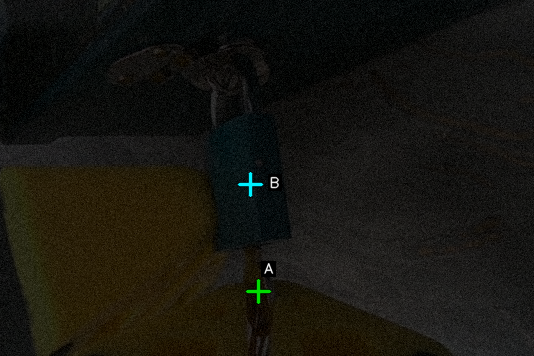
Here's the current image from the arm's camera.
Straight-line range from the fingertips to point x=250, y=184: 1.2 in.
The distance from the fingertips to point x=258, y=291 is 0.4 in.
